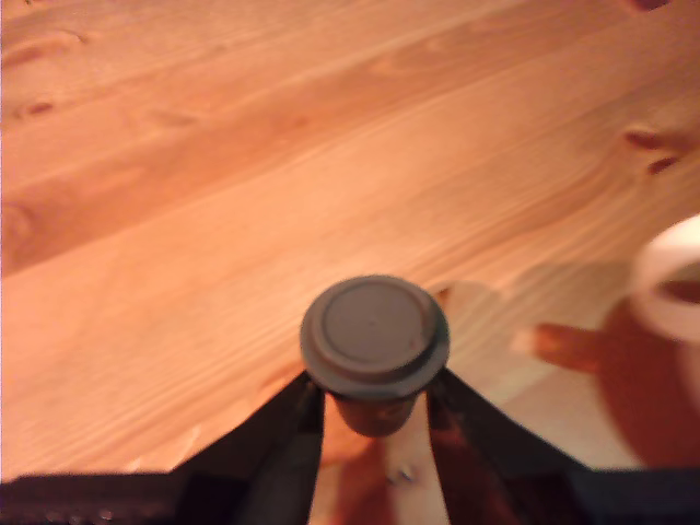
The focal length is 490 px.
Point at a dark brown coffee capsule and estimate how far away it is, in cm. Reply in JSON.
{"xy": [373, 338], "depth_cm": 11.8}
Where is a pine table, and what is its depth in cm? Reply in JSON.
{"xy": [219, 219], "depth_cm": 21.0}
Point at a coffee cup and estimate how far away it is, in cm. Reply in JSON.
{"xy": [672, 284], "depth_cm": 19.2}
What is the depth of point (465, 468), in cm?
9.0
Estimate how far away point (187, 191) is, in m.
0.219
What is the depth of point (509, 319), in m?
0.185
